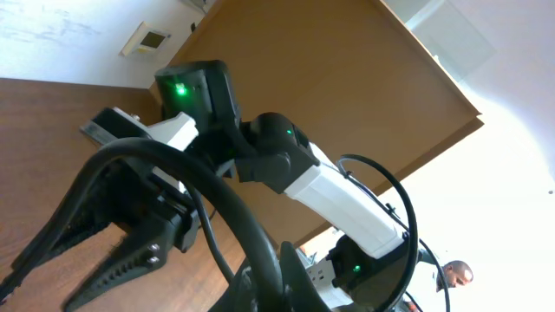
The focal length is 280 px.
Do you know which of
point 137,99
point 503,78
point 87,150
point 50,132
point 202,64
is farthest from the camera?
point 503,78

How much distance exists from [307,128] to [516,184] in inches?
70.78

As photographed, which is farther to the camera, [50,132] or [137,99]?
[137,99]

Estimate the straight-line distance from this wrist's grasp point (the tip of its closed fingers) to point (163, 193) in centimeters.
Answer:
16.6

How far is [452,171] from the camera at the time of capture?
1976mm

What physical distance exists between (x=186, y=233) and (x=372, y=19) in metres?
0.824

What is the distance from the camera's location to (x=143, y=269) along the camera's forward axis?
231 millimetres

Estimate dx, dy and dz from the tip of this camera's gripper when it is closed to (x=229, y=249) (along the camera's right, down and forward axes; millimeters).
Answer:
(-148, 249, 763)

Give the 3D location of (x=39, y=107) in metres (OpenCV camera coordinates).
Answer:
(-0.577, -0.118, 0.674)

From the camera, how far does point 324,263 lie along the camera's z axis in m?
0.451

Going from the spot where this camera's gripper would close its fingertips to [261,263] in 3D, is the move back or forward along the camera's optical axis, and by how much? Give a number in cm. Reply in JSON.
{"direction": "back", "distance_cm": 2.0}

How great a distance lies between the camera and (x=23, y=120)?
2.040 feet

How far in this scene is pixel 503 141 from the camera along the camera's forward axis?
1802 millimetres

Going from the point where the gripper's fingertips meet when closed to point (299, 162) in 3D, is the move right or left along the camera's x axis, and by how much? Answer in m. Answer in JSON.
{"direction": "right", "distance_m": 0.024}

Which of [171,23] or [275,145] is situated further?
[171,23]

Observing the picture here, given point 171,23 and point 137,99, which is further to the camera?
point 137,99

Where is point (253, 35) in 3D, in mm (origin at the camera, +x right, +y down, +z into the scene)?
(-83, -414, 955)

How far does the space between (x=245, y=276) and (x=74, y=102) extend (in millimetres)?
911

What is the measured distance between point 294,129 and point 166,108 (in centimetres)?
14.4

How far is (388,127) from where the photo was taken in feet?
2.793

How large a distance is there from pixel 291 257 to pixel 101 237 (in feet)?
2.095

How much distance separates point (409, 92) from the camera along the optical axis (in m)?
0.813

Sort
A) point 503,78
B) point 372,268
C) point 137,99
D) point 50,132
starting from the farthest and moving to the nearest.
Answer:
1. point 503,78
2. point 137,99
3. point 50,132
4. point 372,268

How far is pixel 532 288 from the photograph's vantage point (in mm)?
1983

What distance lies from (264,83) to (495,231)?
2042 mm

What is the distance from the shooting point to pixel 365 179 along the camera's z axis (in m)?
0.901

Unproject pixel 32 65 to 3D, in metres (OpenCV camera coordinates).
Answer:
(-0.600, -0.223, 0.680)
